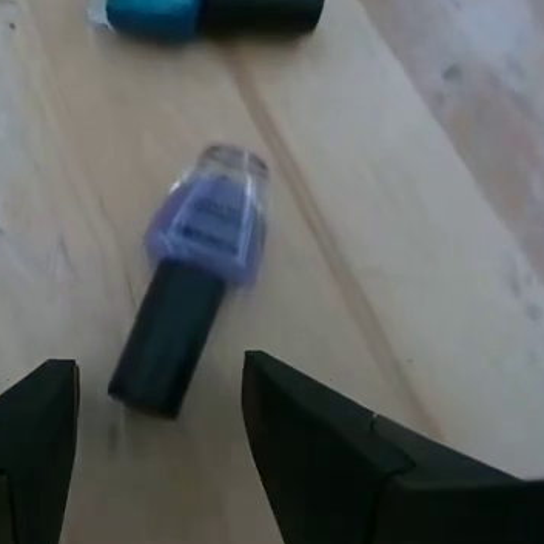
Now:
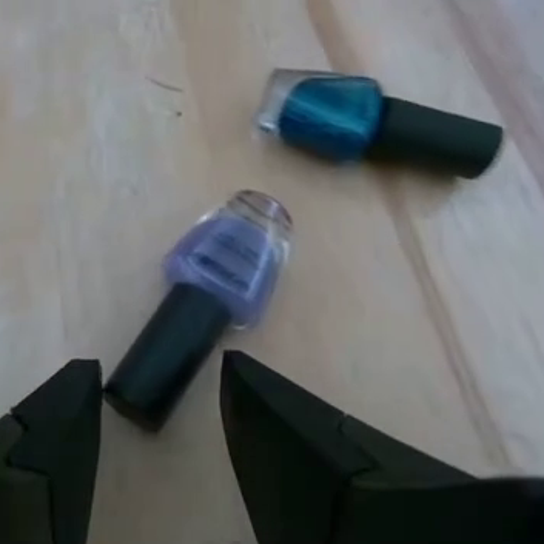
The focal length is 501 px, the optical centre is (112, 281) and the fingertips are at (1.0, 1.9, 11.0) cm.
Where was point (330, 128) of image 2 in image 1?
[157, 7]
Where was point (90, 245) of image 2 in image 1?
out of view
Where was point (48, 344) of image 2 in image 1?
out of view
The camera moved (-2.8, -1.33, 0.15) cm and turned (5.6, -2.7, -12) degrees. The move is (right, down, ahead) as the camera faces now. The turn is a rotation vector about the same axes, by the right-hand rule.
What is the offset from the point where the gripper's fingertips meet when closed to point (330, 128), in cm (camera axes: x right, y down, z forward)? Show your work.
Same point in image 1: (157, 7)
Lens distortion: small
Corrected for the turn = (157, 7) rotated by (-5.6, 2.7, 12) degrees = (227, 82)
Parallax in x = 227 − 330 = -103 px
Pixels from centre = 227 − 112 = 115 px
Depth = (focal length × move right − pixels from centre × move ahead) ÷ parallax = (501 × (-2.8) − 115 × 0.15) ÷ (-103) = (-1402.8 − 17.25) ÷ (-103) = -1420.05 ÷ (-103) = 13.8 cm
Right of the camera = (x − centre x) × depth ÷ focal length = (330 − 112) × 13.8 ÷ 501 = 6.0 cm
Down from the camera = (y − centre y) × depth ÷ focal length = (128 − 281) × 13.8 ÷ 501 = -4.2 cm
Offset = (right, down, depth) − fingertips = (6.0, -4.2, 13.8) − (1.0, 1.9, 11.0) = (5.0, -6.1, 2.8) cm
Between the fingers? no
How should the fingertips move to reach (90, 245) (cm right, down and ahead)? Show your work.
Same point in image 1: out of view, so can't triangulate
Depth by eye ≈ 13.3 cm
Right of the camera = (x − centre x) × depth ÷ focal length = (90 − 112) × 13.3 ÷ 501 = -0.6 cm
Down from the camera = (y − centre y) × depth ÷ focal length = (245 − 281) × 13.3 ÷ 501 = -1.0 cm
Offset = (right, down, depth) − fingertips = (-0.6, -1.0, 13.3) − (1.0, 1.9, 11.0) = (-1.6, -2.9, 2.3) cm
Between the fingers? no
